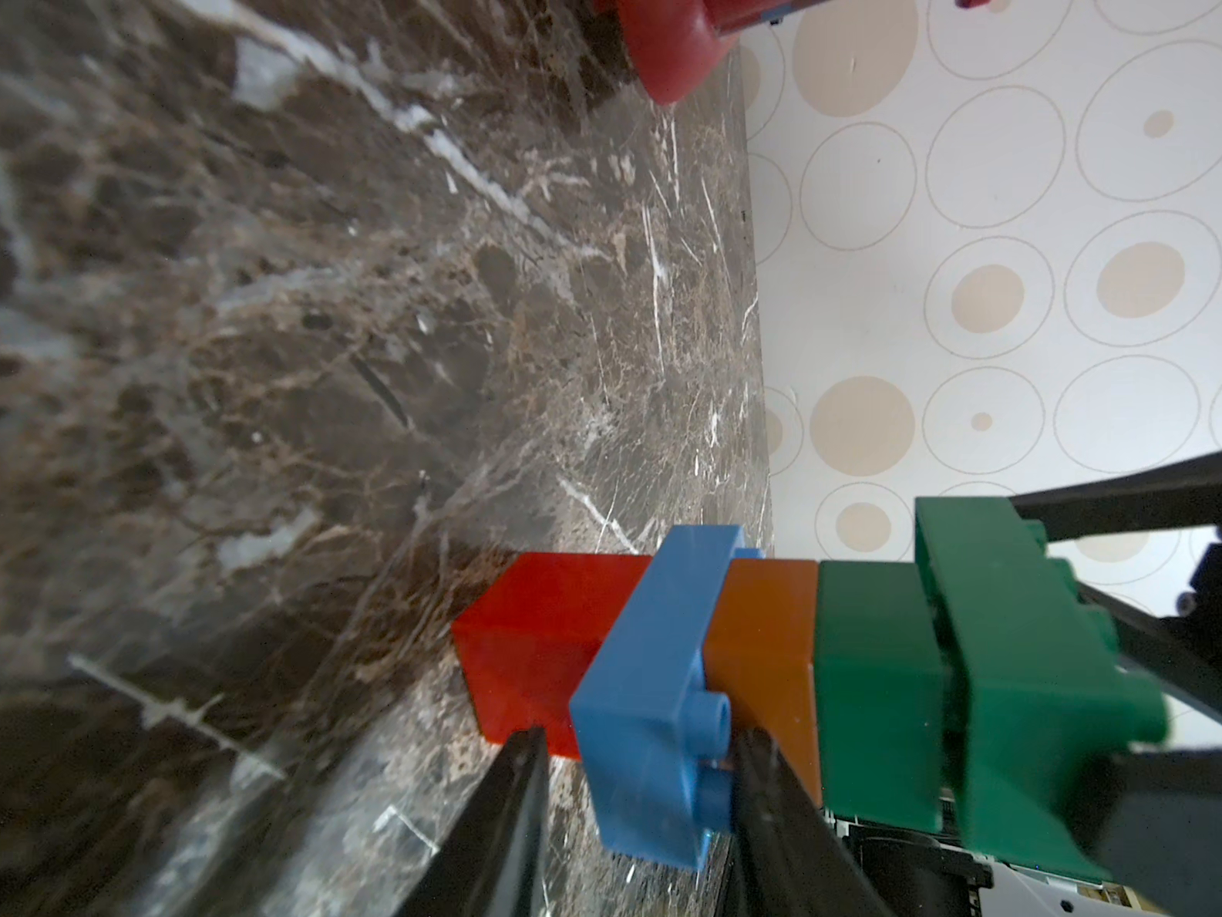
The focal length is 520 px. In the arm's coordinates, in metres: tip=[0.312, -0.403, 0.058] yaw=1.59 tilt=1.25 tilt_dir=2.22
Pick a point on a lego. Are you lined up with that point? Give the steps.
Lego: at (758, 644)
Going straight down, the gripper lands at: (635, 756)
Error right in the image ≈ 0.002 m
Error up in the image ≈ 0.020 m
Image right, in the arm's axes = (cos(yaw), sin(yaw)) = (cos(1.59), sin(1.59)) = (-0.019, 1.000)
Image up, in the arm's axes = (-sin(yaw), cos(yaw)) = (-1.000, -0.019)
Move = error right · image right + error up · image up = 0.002 · (-0.019, 1.000) + 0.020 · (-1.000, -0.019) = (-0.020, 0.002) m
Goal = tip + move = (0.312, -0.403) + (-0.020, 0.002) = (0.292, -0.401) m
Distance to move = √((-0.020)² + 0.002²) = 0.02010 m
Lined up (within 0.02 m)? 0.02010 ≥ 0.02, so no
